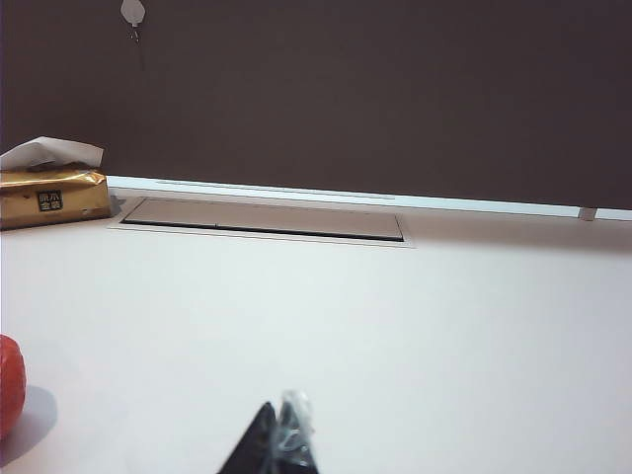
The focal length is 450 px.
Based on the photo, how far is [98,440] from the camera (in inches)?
11.11

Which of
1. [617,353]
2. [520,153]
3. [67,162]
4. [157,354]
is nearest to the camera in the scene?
[157,354]

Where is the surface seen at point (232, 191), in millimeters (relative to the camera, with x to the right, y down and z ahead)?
(-138, -69, 697)

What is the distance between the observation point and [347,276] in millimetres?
492

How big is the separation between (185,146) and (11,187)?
0.737 feet

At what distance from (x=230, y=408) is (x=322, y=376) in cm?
7.3

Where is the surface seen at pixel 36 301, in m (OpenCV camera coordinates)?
(-0.262, 0.061, 0.414)

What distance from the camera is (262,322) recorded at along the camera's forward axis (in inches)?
15.96

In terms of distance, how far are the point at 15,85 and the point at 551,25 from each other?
728 mm

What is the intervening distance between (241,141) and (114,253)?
247 mm

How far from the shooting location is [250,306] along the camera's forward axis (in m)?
0.43

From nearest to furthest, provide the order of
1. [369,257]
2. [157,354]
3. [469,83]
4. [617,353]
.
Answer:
[157,354] → [617,353] → [369,257] → [469,83]

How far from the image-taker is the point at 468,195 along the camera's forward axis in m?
0.69

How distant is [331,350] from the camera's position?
376mm

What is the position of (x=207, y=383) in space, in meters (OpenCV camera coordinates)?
(-0.084, 0.109, 0.332)

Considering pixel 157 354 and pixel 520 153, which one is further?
pixel 520 153

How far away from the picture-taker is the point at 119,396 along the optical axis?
12.48 inches

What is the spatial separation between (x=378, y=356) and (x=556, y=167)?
1.536 feet

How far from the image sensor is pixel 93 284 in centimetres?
44.7

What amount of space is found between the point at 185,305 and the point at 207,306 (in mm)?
21

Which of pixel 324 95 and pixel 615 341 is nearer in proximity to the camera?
pixel 615 341

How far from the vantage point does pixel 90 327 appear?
1.265ft

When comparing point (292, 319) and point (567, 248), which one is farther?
point (567, 248)
